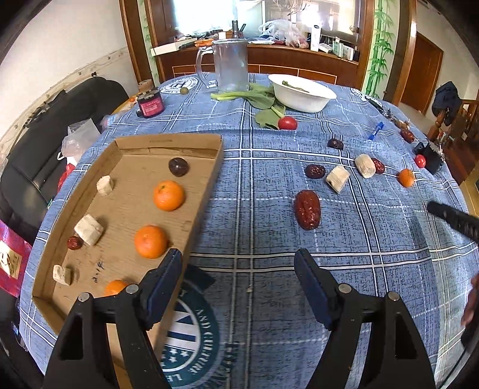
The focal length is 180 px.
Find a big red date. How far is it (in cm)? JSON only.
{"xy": [307, 210], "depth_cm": 18.2}
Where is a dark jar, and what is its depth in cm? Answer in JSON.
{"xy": [150, 103], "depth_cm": 34.0}
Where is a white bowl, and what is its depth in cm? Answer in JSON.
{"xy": [302, 92], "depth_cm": 27.9}
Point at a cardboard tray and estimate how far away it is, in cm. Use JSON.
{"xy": [161, 142], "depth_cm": 25.2}
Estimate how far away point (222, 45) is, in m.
0.289
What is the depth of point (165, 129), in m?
0.323
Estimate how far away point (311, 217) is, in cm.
18.0
